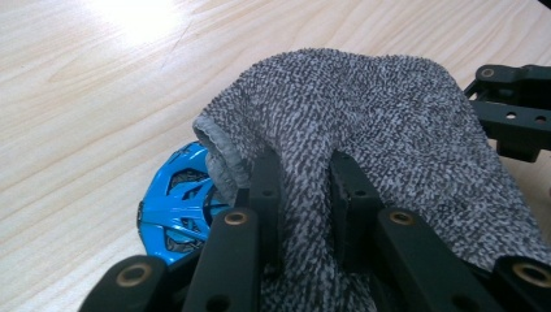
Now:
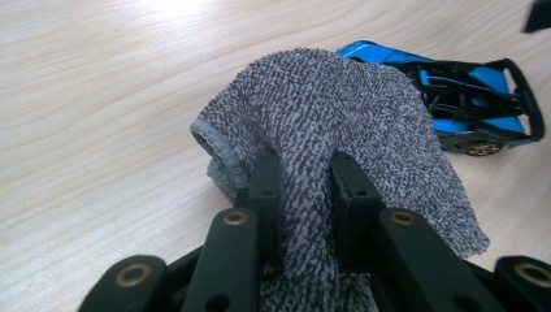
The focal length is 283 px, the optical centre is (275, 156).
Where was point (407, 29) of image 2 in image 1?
hidden
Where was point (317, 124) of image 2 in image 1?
moved
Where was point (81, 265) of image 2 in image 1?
out of view
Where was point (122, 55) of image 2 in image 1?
out of view
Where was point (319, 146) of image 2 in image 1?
moved
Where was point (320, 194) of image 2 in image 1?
moved
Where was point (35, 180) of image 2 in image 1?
out of view
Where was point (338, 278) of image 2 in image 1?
on the gripper
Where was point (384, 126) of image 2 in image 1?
moved
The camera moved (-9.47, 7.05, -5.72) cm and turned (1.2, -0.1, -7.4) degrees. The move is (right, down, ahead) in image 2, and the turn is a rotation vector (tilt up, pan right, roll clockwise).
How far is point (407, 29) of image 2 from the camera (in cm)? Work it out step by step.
In image 1: hidden, so can't triangulate
Depth ≈ 24.8 cm
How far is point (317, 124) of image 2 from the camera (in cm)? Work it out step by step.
In image 1: it moved, so can't triangulate
Depth ≈ 8.5 cm
